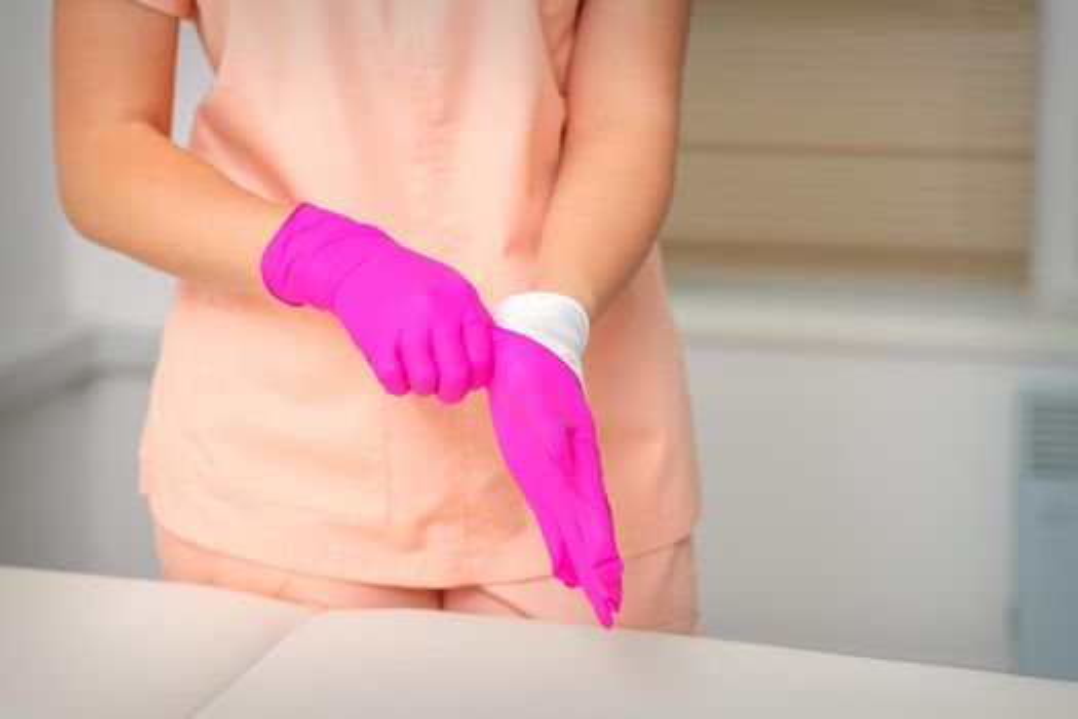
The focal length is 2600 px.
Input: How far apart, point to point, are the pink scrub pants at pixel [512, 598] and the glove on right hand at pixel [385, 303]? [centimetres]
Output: 26.6
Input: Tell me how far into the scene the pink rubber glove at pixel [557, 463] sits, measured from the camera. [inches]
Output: 60.7
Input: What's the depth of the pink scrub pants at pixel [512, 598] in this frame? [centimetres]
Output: 172.5
